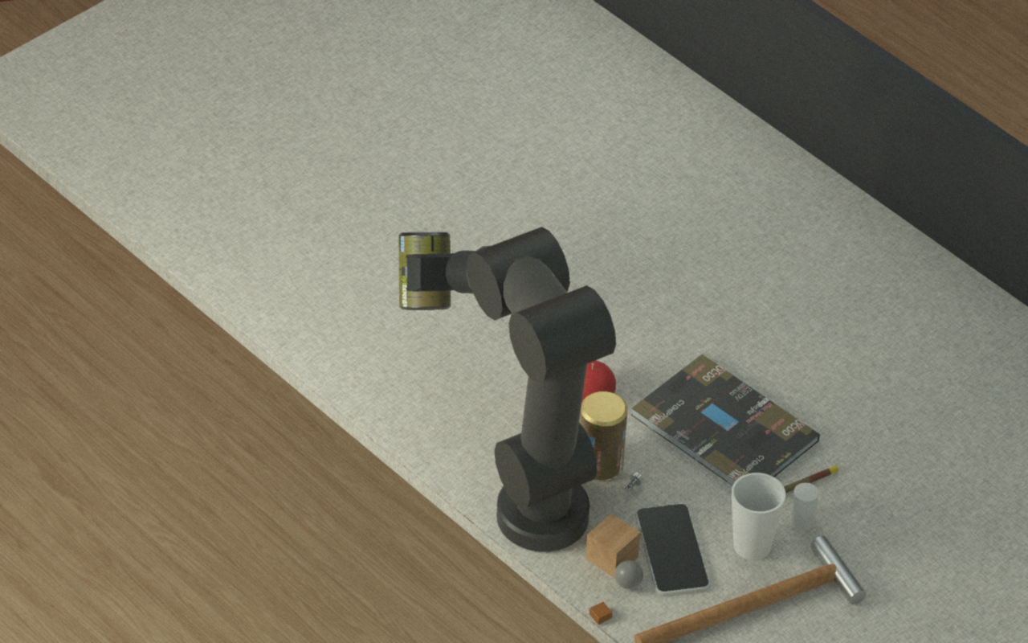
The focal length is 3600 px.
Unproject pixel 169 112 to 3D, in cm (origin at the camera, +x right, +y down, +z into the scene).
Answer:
(-53.8, -32.6, 563.0)

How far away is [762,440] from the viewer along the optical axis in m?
5.157

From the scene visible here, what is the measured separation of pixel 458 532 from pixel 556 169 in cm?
92.0

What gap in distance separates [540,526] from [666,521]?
7.30 inches

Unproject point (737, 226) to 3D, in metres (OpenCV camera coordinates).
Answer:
(0.341, -0.145, 5.488)

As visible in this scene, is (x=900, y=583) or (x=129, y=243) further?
(x=129, y=243)

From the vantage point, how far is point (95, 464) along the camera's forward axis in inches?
249.17

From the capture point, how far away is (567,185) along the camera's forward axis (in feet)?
18.179

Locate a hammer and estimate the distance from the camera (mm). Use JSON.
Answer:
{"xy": [765, 596], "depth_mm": 4942}

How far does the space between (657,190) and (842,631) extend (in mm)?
902

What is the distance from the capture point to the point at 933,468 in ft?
16.896

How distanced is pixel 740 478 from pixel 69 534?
165.2 cm

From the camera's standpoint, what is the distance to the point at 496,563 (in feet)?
20.333

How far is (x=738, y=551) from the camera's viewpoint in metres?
5.019

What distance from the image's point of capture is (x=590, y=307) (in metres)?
4.735

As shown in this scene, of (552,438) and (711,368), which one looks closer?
(552,438)

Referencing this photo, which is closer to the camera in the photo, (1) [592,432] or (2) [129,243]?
(1) [592,432]

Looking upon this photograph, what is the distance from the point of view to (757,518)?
16.211 feet

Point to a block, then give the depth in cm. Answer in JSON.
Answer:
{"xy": [612, 544], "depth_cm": 496.1}
